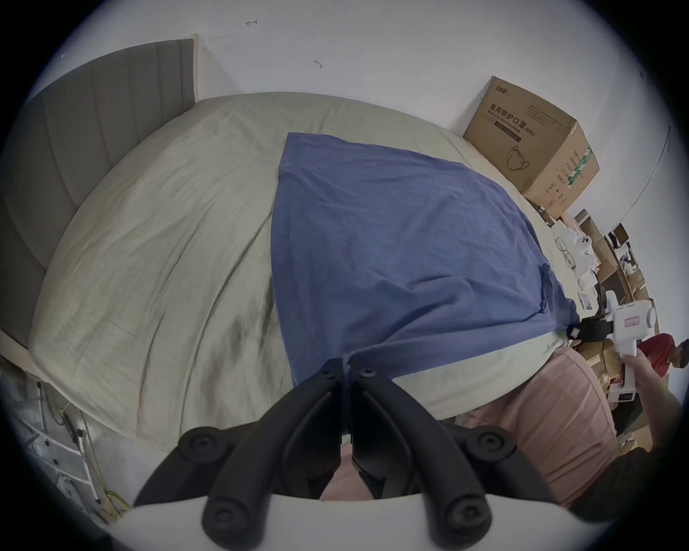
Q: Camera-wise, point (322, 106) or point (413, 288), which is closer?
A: Looks like point (413, 288).
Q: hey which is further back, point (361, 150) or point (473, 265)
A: Point (361, 150) is more distant.
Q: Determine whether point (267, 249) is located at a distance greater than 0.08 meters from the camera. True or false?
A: true
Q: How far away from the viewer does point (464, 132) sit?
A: Its depth is about 0.924 meters.
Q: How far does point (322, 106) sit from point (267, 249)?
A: They're about 0.695 meters apart.
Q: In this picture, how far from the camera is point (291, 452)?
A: About 0.046 meters from the camera.
